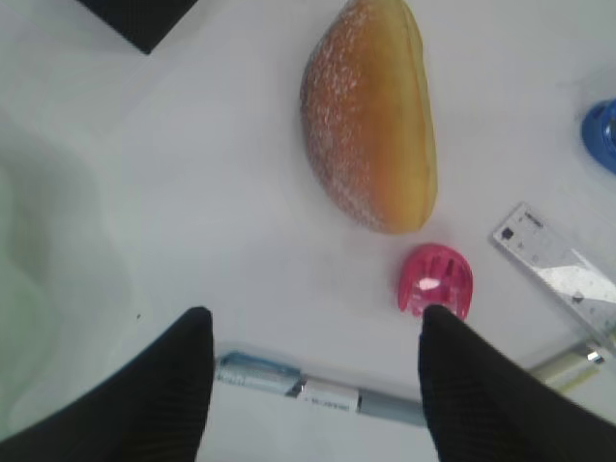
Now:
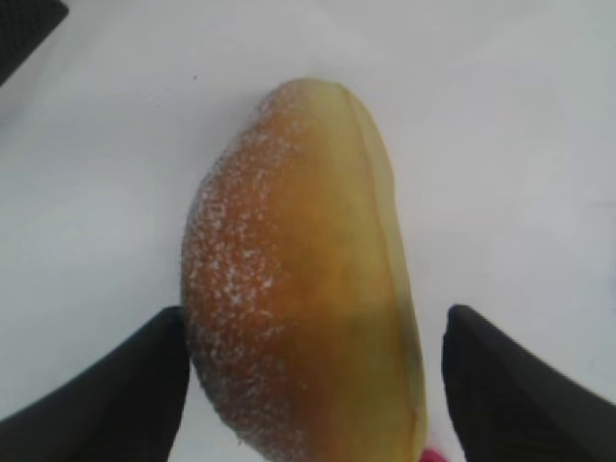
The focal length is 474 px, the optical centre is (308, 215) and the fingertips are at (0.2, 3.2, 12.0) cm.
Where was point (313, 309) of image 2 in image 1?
[376, 98]
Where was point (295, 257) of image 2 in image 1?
[368, 71]
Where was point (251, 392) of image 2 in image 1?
[344, 140]
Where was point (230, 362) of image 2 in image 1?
[334, 124]
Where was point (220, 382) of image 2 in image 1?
[328, 135]
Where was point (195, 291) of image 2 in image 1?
[317, 89]
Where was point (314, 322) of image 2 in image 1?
[377, 104]
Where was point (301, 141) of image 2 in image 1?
[372, 14]
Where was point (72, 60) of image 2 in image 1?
out of view
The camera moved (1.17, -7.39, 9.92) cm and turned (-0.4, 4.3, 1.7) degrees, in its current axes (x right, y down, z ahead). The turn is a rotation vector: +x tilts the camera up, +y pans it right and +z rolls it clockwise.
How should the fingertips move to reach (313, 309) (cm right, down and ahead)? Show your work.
In image 1: (376, 98)
Lens distortion: small
Without the rotation = (376, 98) rotated by (0.4, -4.3, -1.7) degrees = (337, 94)
Shift in y = 94 - 309 = -215 px
Pixels from centre = 94 - 215 = -121 px
Depth = (focal length * move down - pixels from centre * move ahead) / shift = (474 * (-7.39) - (-121) * 9.92) / (-215) = (-3502.86 - (-1200.32)) / (-215) = -2302.54 / (-215) = 10.7 cm
Right of the camera = (x - centre x) * depth / focal length = (313 - 308) * 10.7 / 474 = 0.1 cm
Down from the camera = (y - centre y) * depth / focal length = (309 - 215) * 10.7 / 474 = 2.1 cm
Offset = (right, down, depth) - fingertips = (0.1, 2.1, 10.7) - (0.2, 3.2, 12.0) = (-0.1, -1.1, -1.3) cm
Would the fingertips close on that exact spot? maybe
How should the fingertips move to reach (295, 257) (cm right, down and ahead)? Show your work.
In image 1: (368, 71)
Lens distortion: small
Without the rotation = (368, 71) rotated by (0.4, -4.3, -1.7) degrees = (328, 67)
Shift in y = 67 - 257 = -190 px
Pixels from centre = 67 - 215 = -148 px
Depth = (focal length * move down - pixels from centre * move ahead) / shift = (474 * (-7.39) - (-148) * 9.92) / (-190) = (-3502.86 - (-1468.16)) / (-190) = -2034.7 / (-190) = 10.7 cm
Right of the camera = (x - centre x) * depth / focal length = (295 - 308) * 10.7 / 474 = -0.3 cm
Down from the camera = (y - centre y) * depth / focal length = (257 - 215) * 10.7 / 474 = 0.9 cm
Offset = (right, down, depth) - fingertips = (-0.3, 0.9, 10.7) - (0.2, 3.2, 12.0) = (-0.5, -2.3, -1.3) cm
Would the fingertips close on that exact spot? no
